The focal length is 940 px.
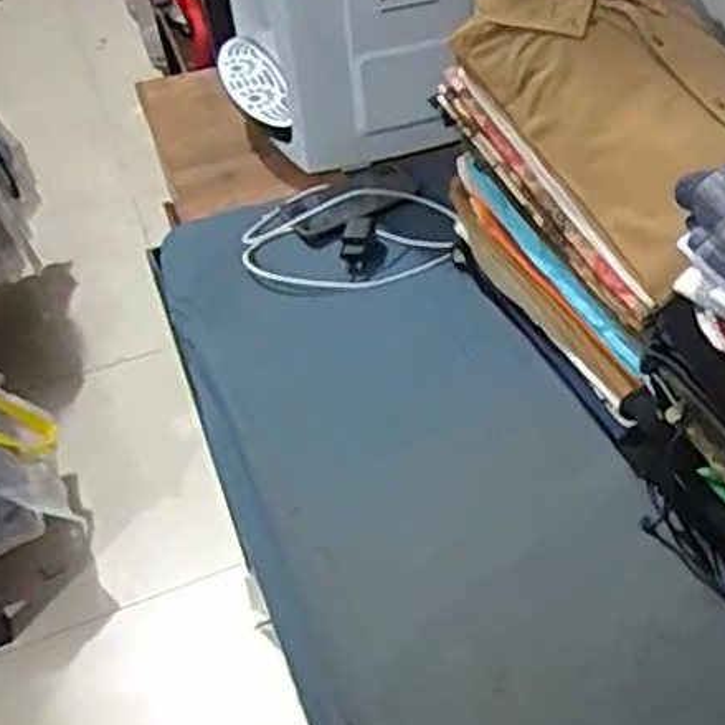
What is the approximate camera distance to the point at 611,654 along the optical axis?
2.328ft

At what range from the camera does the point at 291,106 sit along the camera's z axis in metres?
1.274

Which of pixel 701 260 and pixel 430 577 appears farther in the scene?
pixel 430 577

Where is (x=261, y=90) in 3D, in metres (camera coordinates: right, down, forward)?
(-0.129, -0.375, 1.335)

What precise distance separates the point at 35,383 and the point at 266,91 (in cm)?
109.9

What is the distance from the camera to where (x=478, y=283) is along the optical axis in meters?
1.016

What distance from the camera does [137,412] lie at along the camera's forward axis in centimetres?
218.2

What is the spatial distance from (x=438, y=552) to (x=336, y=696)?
0.516ft

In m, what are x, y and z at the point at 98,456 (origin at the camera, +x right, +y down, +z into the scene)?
(-0.538, 0.198, 2.163)

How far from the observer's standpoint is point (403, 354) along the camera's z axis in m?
1.062

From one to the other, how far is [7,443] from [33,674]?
388 millimetres

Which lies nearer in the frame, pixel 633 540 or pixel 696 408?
pixel 696 408

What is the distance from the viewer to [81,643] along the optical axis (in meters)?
1.748

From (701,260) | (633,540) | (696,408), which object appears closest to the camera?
(701,260)

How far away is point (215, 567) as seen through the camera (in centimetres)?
179.5

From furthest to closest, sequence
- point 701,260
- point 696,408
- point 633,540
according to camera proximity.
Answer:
1. point 633,540
2. point 696,408
3. point 701,260

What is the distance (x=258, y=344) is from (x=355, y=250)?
0.158 meters

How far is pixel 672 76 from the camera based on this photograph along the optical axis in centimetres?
78.5

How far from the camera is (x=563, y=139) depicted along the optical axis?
83.7 cm

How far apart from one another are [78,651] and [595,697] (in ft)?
4.121

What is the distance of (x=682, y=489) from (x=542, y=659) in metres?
0.171

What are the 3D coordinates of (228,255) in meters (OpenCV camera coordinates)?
(-0.146, -0.126, 1.142)
